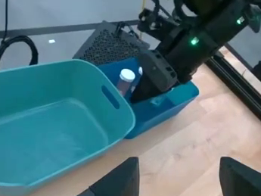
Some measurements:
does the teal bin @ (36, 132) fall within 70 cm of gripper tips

Yes

